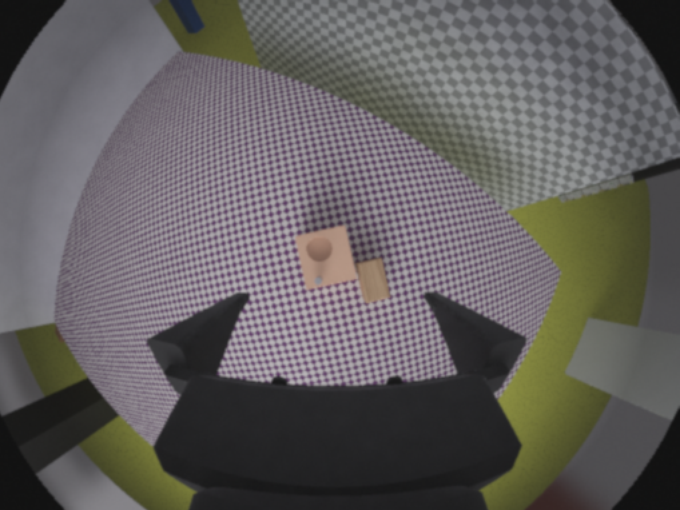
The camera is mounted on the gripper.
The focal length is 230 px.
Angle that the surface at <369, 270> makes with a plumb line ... 90°
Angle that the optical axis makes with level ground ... 87°
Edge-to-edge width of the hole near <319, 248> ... 3 centimeters
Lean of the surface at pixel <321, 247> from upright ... 89°
